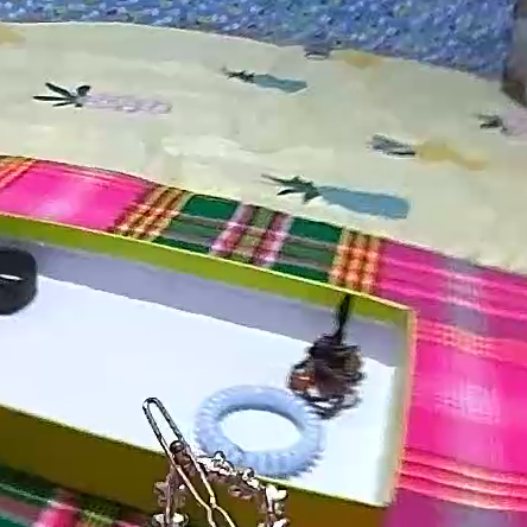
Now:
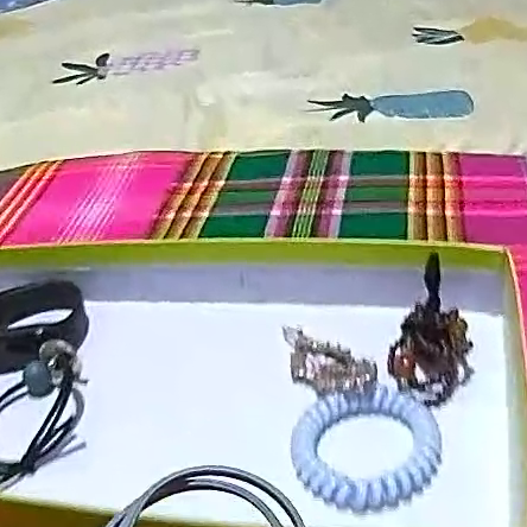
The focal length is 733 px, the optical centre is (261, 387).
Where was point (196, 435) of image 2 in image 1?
[114, 391]
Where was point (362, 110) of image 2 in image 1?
[308, 194]
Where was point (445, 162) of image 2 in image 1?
[373, 243]
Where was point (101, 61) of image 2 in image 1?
[82, 91]
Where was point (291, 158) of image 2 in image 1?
[239, 208]
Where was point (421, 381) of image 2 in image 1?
[315, 397]
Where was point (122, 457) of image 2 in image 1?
[47, 397]
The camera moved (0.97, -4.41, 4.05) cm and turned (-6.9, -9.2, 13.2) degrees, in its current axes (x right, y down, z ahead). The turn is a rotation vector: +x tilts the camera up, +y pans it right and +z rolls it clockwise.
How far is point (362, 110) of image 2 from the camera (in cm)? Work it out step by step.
Match in image 1: (308, 194)
Lens distortion: too large to triangulate
Depth by eye ≈ 69.3 cm
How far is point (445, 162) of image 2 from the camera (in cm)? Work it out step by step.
Match in image 1: (373, 243)
Lens distortion: too large to triangulate
Depth by eye ≈ 42.4 cm
